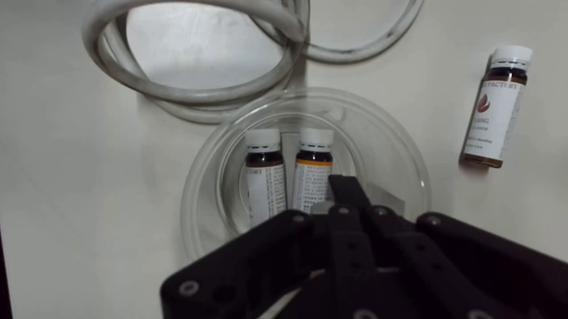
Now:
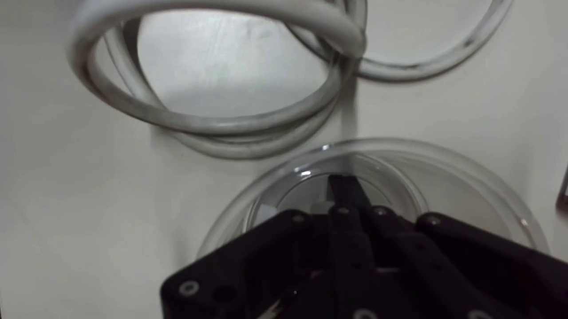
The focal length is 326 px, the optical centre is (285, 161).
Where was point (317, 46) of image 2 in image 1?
[274, 33]
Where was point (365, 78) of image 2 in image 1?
[312, 60]
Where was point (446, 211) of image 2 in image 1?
[375, 165]
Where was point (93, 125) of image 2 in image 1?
[88, 94]
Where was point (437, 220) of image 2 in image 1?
on the gripper
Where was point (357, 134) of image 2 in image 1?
[307, 105]
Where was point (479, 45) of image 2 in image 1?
[399, 36]
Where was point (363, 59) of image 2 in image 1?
[309, 45]
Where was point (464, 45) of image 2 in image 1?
[387, 36]
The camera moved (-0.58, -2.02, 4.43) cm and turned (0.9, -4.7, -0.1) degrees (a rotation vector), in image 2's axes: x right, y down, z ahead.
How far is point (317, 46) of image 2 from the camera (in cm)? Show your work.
Match in image 1: (274, 33)
Lens distortion: small
Corrected for the turn = (274, 33) rotated by (-0.9, 4.7, 0.1) degrees = (301, 39)
Disparity in x = 301 - 317 = -16 px
Pixels from centre = 301 - 285 = 16 px
Depth = (focal length · move right - pixels from centre · move ahead) / disparity = (326 · (-0.58) - 16 · 4.43) / (-16) = (-189.08 - 70.88) / (-16) = -259.96 / (-16) = 16.2 cm
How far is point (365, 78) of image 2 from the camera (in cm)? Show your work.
Match in image 1: (312, 60)
Lens distortion: small
Corrected for the turn = (312, 60) rotated by (-0.9, 4.7, 0.1) degrees = (339, 65)
Disparity in x = 339 - 365 = -26 px
Pixels from centre = 339 - 285 = 54 px
Depth = (focal length · move right - pixels from centre · move ahead) / disparity = (326 · (-0.58) - 54 · 4.43) / (-26) = (-189.08 - 239.22) / (-26) = -428.3 / (-26) = 16.5 cm
